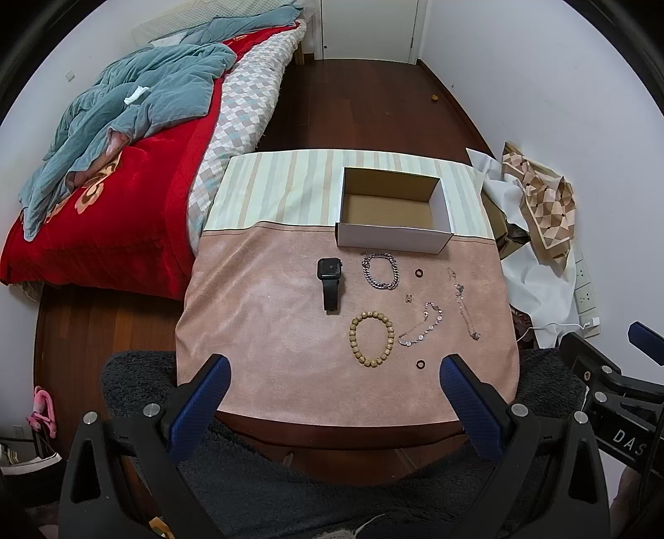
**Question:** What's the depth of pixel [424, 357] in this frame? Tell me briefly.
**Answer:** The distance between the lens and pixel [424, 357] is 35.7 centimeters.

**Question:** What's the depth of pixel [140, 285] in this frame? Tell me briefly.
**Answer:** The distance between the lens and pixel [140, 285] is 56.7 centimeters.

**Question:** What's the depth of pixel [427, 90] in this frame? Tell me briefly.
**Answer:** The distance between the lens and pixel [427, 90] is 141.4 centimeters.

